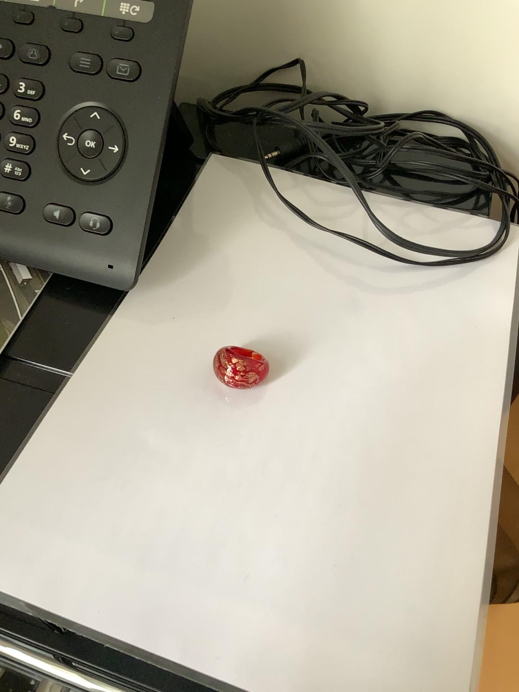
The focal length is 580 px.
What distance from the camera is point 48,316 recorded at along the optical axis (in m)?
0.32

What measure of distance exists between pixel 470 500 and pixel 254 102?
0.36 meters

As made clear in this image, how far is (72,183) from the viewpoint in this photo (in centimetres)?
32

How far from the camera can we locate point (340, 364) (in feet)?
1.00

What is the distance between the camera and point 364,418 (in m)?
0.28

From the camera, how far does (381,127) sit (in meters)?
0.42

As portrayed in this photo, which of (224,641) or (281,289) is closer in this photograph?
(224,641)

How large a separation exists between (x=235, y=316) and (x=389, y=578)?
0.51ft

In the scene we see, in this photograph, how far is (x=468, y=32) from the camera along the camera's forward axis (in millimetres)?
383

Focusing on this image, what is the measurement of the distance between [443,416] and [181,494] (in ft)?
0.43

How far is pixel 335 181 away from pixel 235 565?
24 cm

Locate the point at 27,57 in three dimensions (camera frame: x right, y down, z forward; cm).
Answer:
(-12, -15, 31)

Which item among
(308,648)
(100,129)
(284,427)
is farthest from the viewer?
(100,129)

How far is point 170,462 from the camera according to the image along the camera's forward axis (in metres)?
0.27

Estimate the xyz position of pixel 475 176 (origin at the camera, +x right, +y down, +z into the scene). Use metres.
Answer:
(0.15, -0.11, 0.39)

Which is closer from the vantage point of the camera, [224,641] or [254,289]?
[224,641]

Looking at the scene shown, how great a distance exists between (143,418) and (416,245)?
0.64 feet

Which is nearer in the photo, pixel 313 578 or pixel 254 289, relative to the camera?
pixel 313 578

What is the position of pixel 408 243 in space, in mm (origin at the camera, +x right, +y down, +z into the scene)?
(92, -59, 357)

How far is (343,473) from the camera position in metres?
0.27

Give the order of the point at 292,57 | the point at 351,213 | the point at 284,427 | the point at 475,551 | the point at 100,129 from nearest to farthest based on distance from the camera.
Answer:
the point at 475,551 → the point at 284,427 → the point at 100,129 → the point at 351,213 → the point at 292,57

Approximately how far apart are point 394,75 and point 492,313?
207 millimetres

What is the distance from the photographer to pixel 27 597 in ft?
0.78
